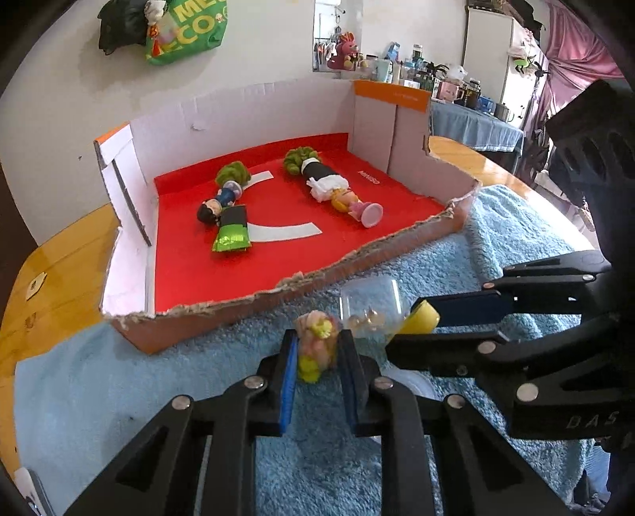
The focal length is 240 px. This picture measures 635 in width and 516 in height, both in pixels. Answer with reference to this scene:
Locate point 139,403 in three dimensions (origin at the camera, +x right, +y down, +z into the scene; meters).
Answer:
(-0.103, 0.074, 0.097)

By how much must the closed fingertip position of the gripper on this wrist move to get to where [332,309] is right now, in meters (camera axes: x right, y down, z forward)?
(0.008, -0.015, 0.011)

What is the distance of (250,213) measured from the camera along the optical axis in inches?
8.16

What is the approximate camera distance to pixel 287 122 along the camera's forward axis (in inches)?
9.83

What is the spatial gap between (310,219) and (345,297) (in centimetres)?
8.6

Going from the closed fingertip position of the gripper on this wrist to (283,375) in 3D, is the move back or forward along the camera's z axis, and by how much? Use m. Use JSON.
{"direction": "back", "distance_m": 0.047}

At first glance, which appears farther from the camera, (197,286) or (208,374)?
(197,286)

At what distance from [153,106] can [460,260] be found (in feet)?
3.984

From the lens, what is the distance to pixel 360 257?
0.116m

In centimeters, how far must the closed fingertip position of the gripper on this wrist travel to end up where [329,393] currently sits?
3.1

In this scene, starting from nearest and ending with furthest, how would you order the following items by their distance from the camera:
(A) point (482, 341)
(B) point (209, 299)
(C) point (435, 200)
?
(A) point (482, 341)
(B) point (209, 299)
(C) point (435, 200)

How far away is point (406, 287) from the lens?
15.6 centimetres

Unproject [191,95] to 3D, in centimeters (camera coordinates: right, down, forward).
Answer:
(-56.2, -79.2, 74.6)

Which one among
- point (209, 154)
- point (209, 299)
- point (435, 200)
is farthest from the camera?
point (209, 154)

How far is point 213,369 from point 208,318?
3.2 centimetres

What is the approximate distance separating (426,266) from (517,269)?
0.070 meters

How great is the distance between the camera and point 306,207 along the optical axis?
214 mm

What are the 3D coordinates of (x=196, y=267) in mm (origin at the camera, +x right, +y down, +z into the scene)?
(-89, -5, 162)

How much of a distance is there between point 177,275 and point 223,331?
64mm

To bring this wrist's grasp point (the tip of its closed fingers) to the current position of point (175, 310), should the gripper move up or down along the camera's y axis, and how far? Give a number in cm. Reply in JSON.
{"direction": "up", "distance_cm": 1.9}

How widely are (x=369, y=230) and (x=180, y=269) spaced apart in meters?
0.148

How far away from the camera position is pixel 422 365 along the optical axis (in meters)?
0.094

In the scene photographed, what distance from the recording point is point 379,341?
0.430 feet

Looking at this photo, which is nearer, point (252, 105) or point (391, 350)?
point (391, 350)

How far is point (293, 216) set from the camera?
0.203 metres

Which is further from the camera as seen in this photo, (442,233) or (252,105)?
(252,105)

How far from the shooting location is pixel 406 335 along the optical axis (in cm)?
10.2
